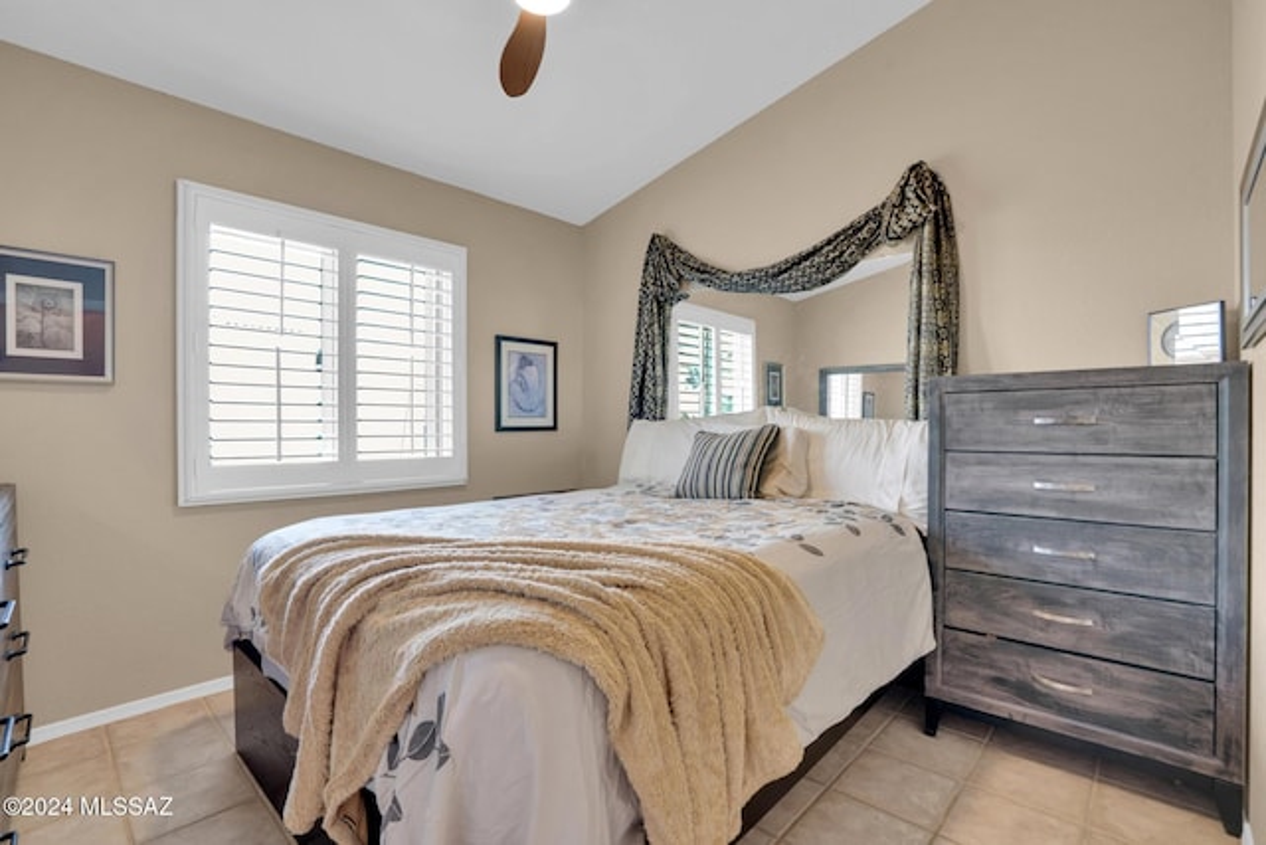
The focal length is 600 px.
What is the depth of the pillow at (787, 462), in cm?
263.7
